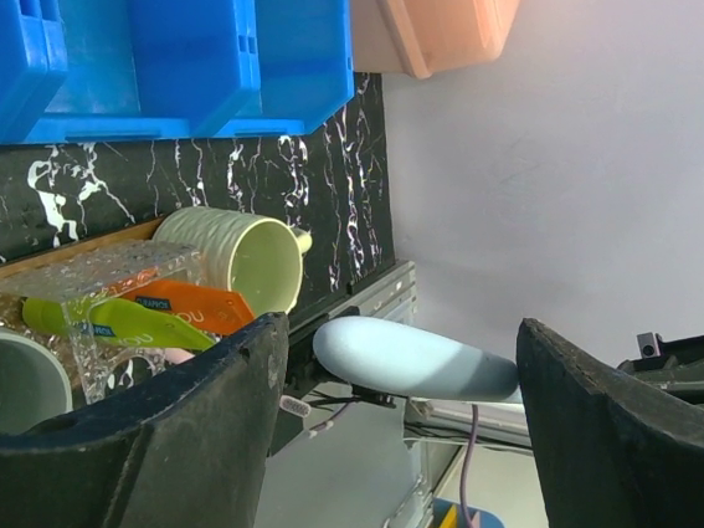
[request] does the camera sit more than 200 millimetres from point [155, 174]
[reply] Yes.
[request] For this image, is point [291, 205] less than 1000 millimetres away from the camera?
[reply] Yes.
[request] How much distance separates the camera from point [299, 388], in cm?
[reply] 67.9 centimetres.
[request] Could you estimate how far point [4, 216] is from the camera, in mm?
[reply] 385 millimetres.
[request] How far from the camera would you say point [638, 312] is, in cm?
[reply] 74.9 centimetres.
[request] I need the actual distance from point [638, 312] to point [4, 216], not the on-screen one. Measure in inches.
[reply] 29.8 inches.
